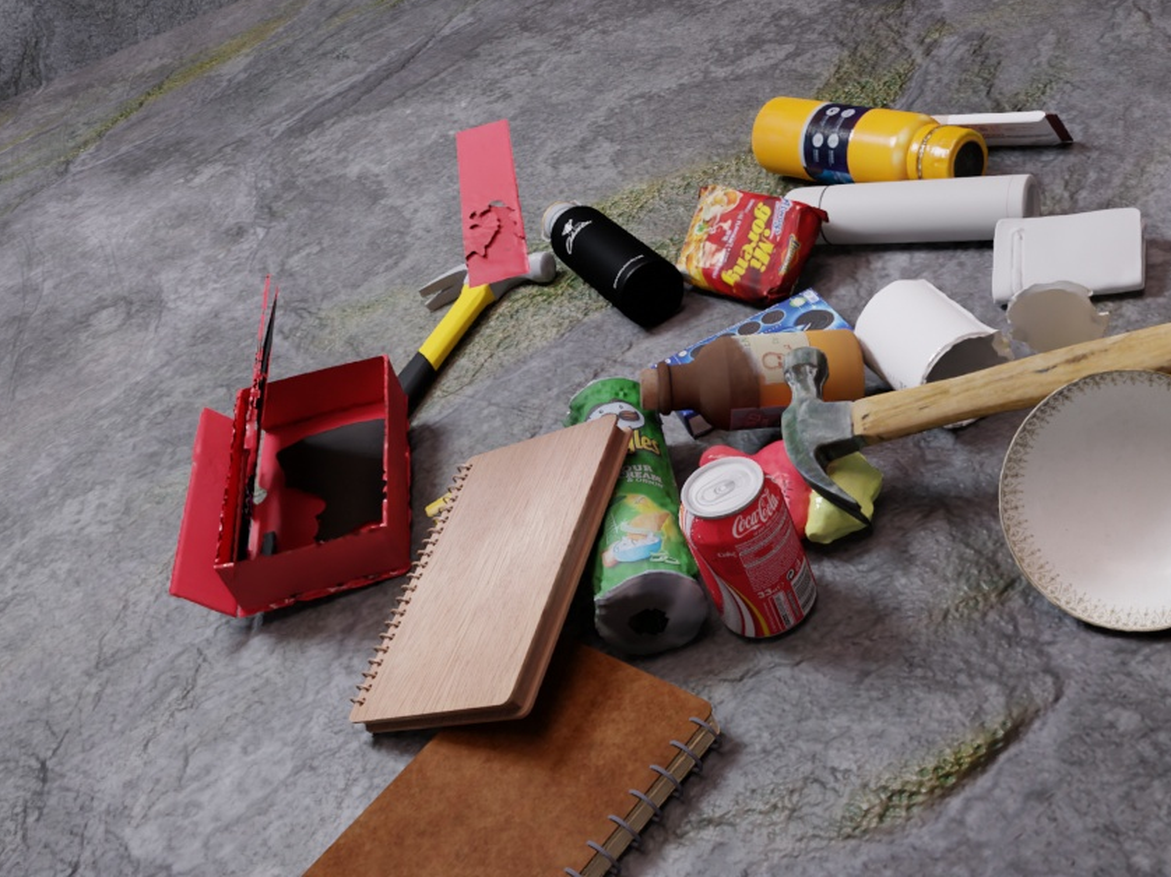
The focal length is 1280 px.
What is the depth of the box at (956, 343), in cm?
89.7
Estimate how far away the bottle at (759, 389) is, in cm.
91.7
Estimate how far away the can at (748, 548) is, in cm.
78.3
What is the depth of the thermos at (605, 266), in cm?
119.3
